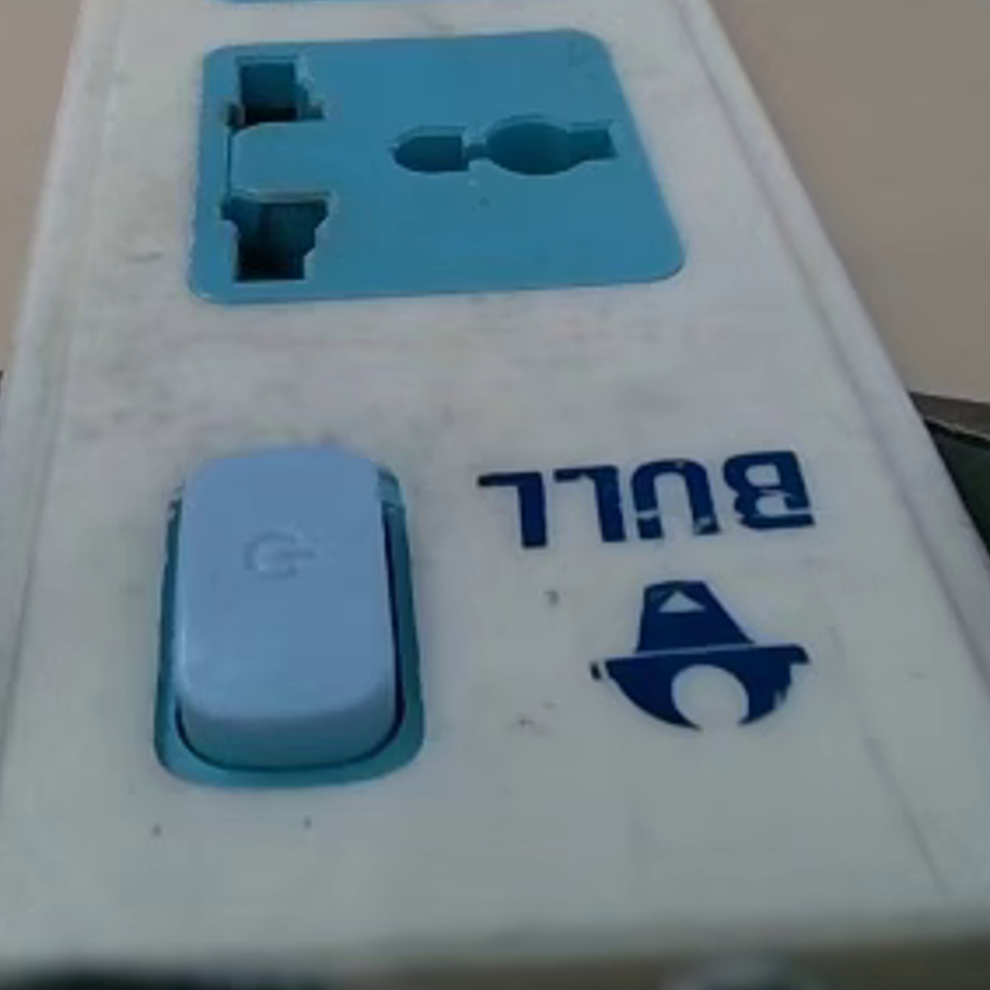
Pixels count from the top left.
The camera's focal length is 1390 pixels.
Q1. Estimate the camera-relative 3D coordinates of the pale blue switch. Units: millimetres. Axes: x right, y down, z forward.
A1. -2, 16, 68

